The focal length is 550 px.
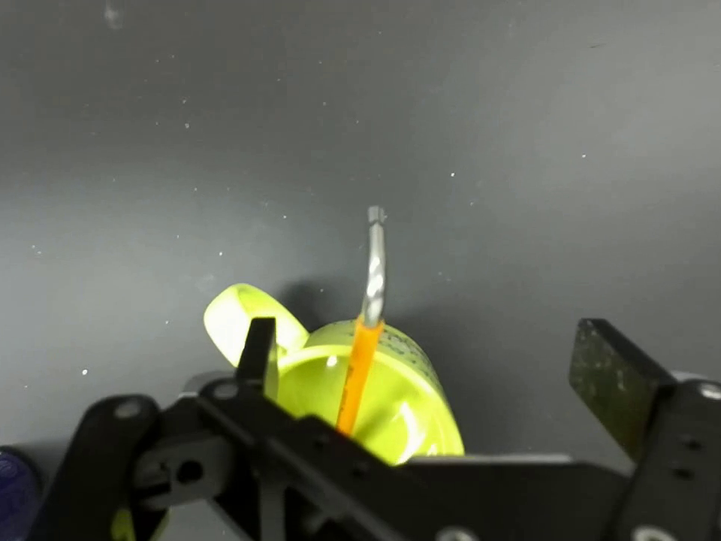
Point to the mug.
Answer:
[414, 399]

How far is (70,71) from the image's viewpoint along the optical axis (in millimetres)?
293

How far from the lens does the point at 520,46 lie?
0.916 ft

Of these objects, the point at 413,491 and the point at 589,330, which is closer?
the point at 413,491

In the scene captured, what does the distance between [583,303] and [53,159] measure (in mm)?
290

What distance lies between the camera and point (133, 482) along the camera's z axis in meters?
0.090

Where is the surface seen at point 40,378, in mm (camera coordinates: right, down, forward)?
(-178, 60, 297)

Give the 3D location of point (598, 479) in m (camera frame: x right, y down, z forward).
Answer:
(0.039, 0.035, 0.094)

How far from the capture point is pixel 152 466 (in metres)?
0.101

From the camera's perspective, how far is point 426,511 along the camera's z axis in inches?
2.94

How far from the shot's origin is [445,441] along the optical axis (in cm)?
18.8

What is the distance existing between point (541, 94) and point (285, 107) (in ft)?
0.420

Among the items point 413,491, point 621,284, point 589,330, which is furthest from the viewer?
point 621,284

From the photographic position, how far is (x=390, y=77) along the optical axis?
0.928 ft

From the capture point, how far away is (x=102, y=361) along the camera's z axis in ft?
0.966

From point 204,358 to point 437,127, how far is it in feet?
0.563

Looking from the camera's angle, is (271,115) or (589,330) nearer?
(589,330)

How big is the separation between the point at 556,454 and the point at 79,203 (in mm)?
283
